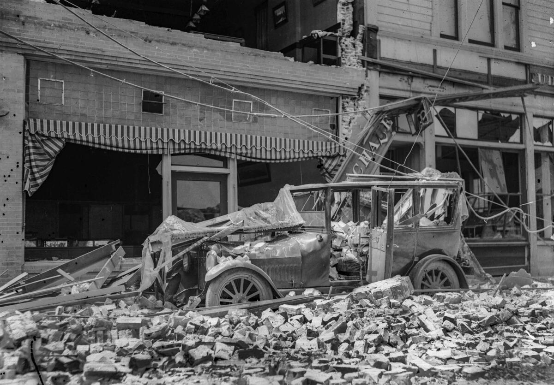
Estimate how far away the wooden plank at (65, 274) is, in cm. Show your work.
Opposite edges: (57, 269), (74, 281)
Real size: about 29.8 cm
Size in the image = sqrt((74 - 57)^2 + (281 - 269)^2) = 21 px
Focal length: about 540 px
Distance = focal length * real size / size in the image = 540 * 29.8 / 21 = 766.3 cm
